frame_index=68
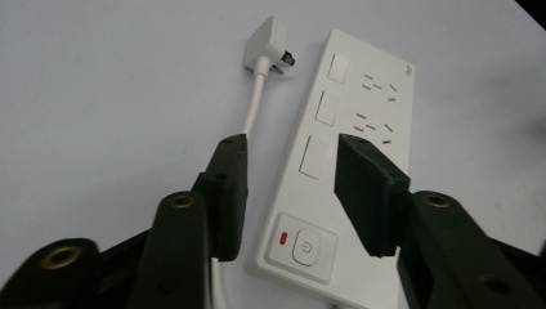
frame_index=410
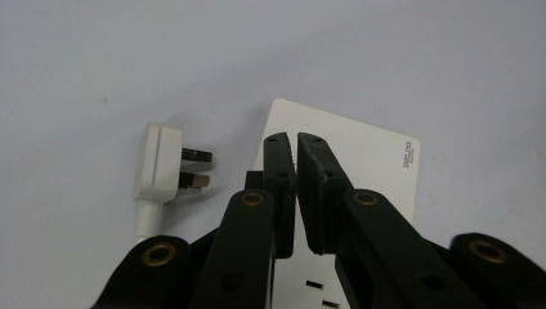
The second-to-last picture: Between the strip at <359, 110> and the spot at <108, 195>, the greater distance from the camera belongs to the strip at <359, 110>.
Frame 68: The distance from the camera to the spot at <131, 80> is 20.5 centimetres.
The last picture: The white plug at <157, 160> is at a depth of 12.5 centimetres.
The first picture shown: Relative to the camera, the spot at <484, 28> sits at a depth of 37.4 centimetres.
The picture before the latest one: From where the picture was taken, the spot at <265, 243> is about 15.3 centimetres away.
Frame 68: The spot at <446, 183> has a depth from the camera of 23.6 centimetres.
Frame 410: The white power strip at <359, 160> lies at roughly 14.5 centimetres from the camera.
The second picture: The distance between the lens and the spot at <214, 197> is 15.7 centimetres.
